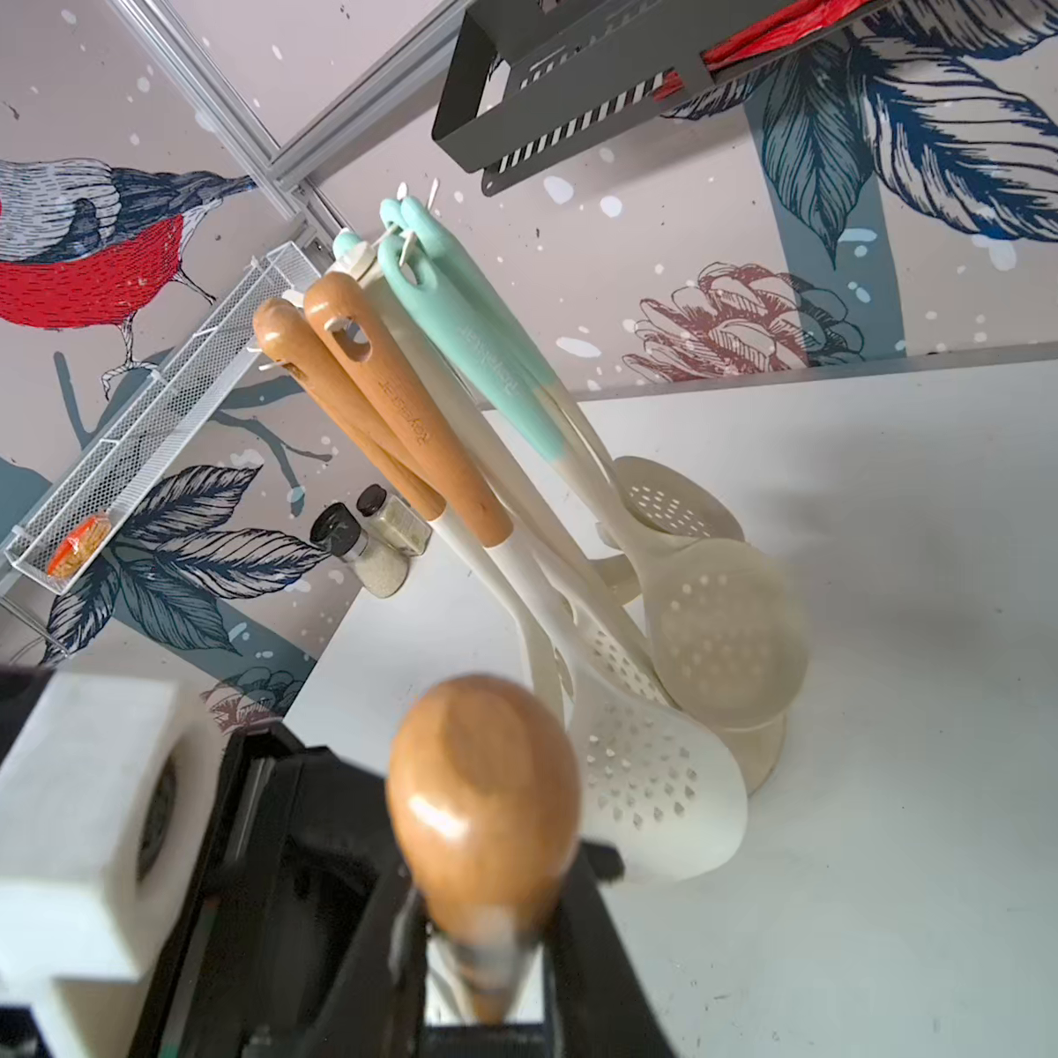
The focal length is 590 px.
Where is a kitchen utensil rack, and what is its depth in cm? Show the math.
Position in the image: (130, 453)
Opposite edges: (26, 576), (305, 256)
Apparent span = √((305 - 26)² + (576 - 256)²) = 425 px
True span ≈ 44.8 cm
Distance = focal length · true span / apparent span = 590 · 44.8 / 425 = 62.2 cm
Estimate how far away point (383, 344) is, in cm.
21.6
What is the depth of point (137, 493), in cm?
61.9
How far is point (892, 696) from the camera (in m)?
0.40
